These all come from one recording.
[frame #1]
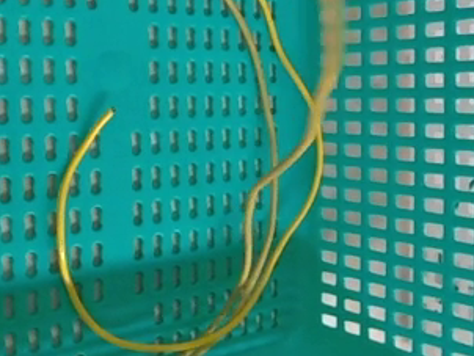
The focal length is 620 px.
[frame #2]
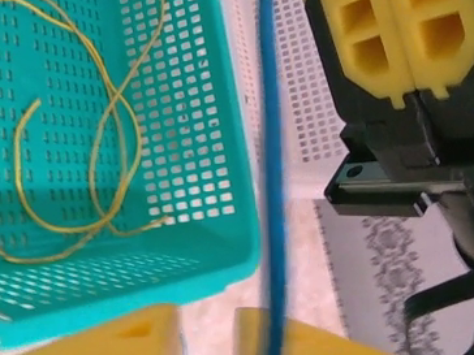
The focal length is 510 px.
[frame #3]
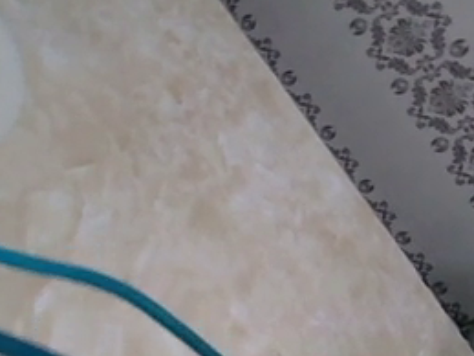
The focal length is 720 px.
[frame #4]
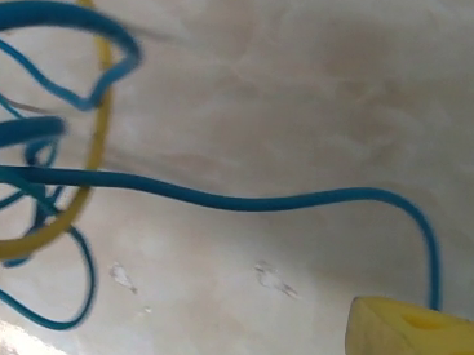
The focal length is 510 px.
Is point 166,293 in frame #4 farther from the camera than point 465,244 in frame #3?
no

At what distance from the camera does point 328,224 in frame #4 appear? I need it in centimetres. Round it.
around 17 cm

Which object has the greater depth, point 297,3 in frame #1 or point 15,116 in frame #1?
point 297,3 in frame #1

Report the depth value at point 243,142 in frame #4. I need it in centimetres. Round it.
around 18 cm

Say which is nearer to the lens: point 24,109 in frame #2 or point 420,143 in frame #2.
point 420,143 in frame #2

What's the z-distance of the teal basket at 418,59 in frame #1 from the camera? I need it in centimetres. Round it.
around 26 cm

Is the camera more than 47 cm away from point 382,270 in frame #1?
no

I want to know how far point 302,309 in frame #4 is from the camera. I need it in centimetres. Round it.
around 17 cm

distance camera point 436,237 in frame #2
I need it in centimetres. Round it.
around 77 cm

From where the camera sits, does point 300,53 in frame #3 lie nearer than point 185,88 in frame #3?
no

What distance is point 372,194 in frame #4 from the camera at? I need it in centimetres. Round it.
around 17 cm

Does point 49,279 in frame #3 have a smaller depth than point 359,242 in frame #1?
no

